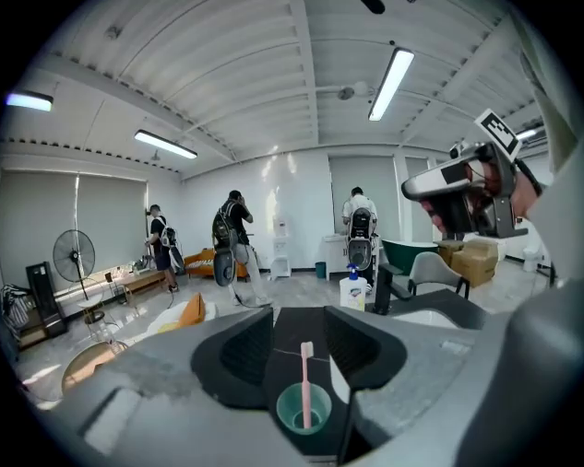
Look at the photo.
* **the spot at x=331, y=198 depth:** 2.7 m
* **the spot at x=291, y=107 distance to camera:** 1.6 m
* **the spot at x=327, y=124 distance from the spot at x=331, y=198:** 1.4 m
